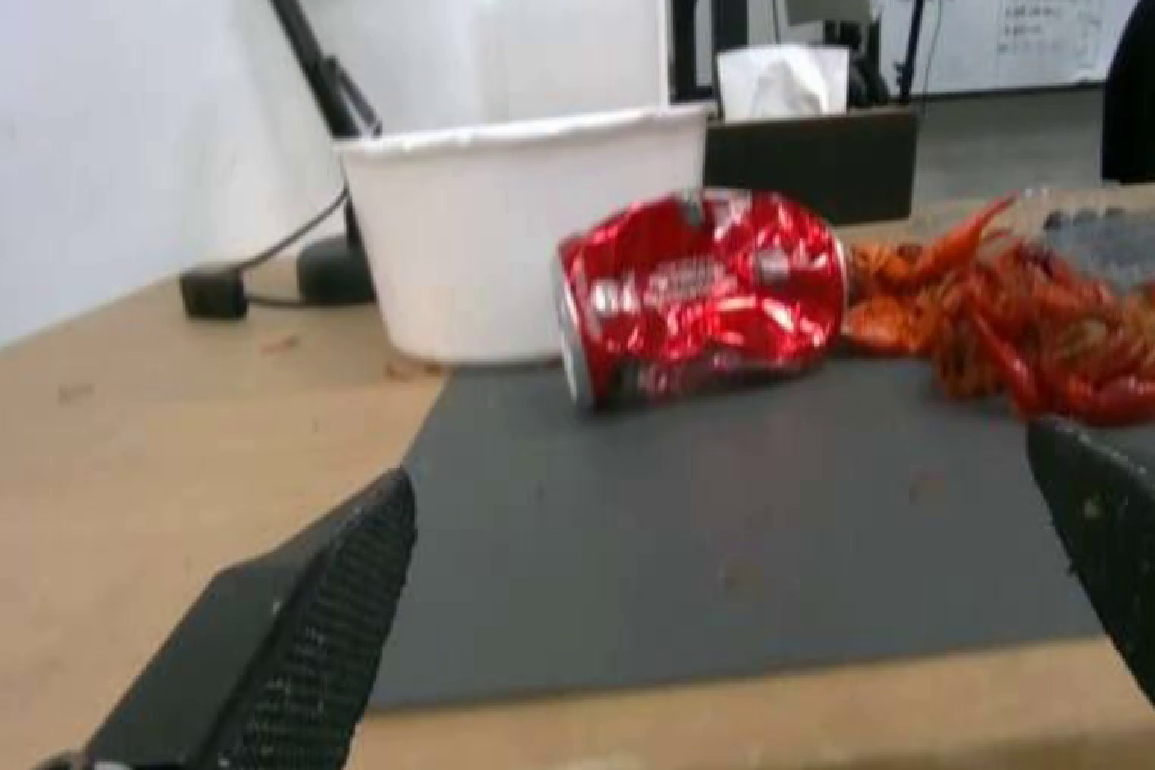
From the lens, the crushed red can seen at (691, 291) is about 321 millimetres away.
